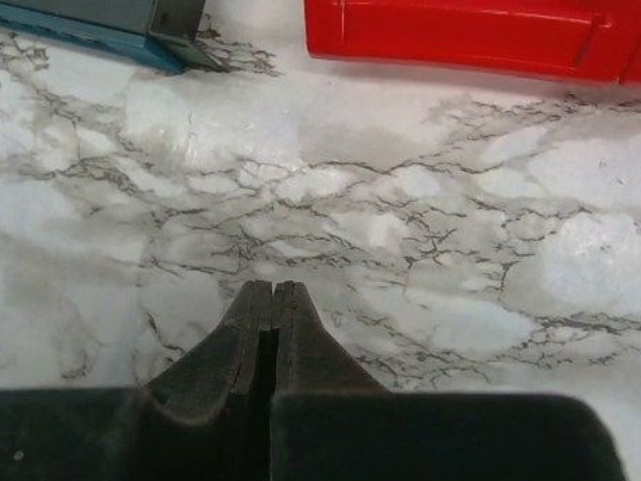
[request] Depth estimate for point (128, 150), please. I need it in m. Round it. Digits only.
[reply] 0.27
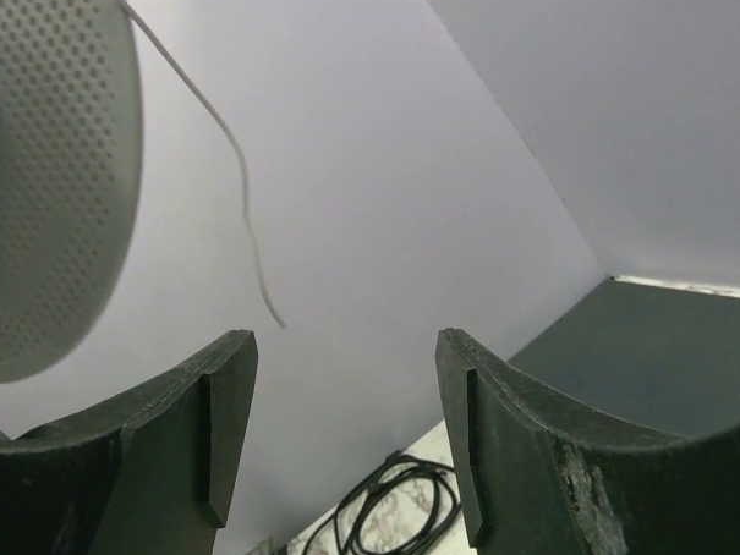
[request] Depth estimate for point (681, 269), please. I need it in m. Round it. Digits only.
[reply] 0.69
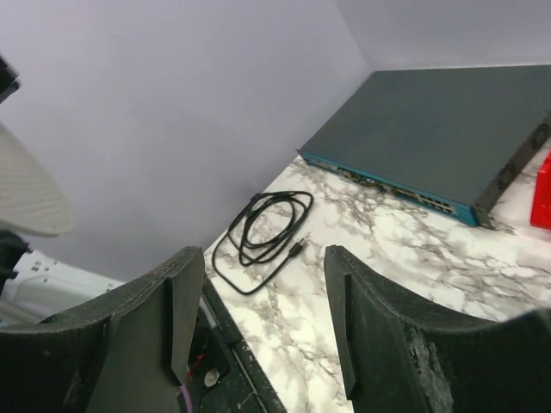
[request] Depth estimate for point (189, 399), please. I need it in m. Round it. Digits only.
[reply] 0.57
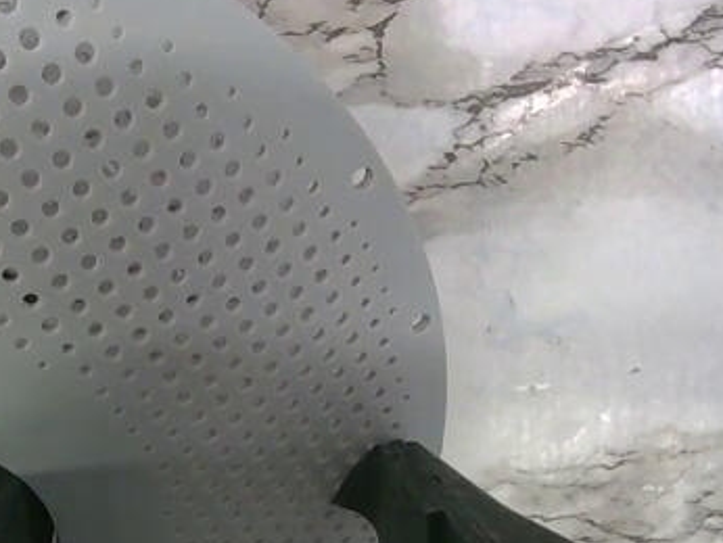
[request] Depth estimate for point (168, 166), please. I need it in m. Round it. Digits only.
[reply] 0.11
